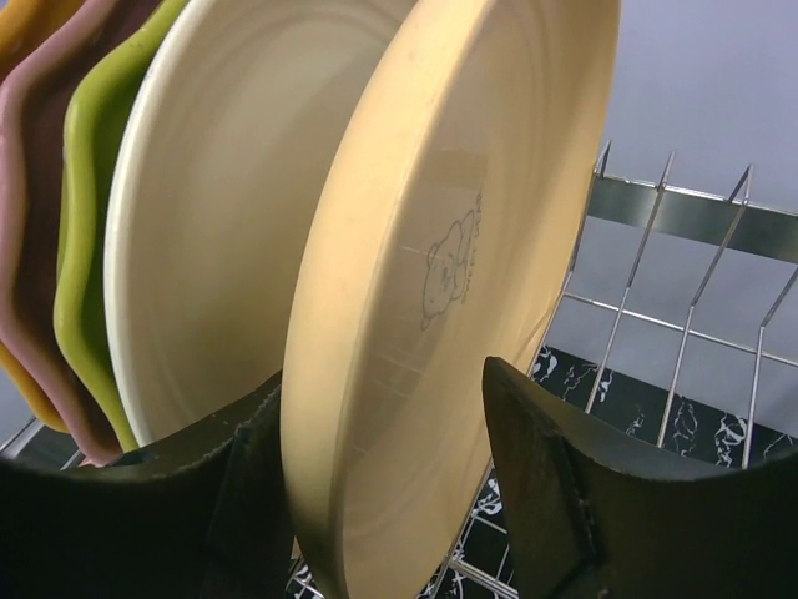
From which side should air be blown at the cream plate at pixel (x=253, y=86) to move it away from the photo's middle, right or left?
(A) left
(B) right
B

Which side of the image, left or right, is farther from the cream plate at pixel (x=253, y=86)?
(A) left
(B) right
B

